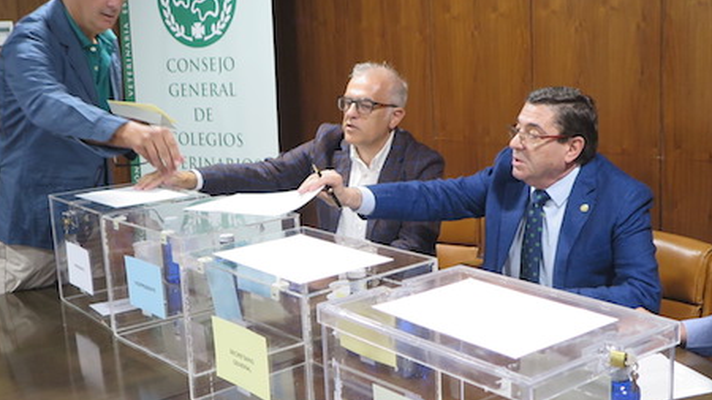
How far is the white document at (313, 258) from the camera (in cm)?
142.9
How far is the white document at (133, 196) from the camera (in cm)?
204.2
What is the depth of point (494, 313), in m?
1.098
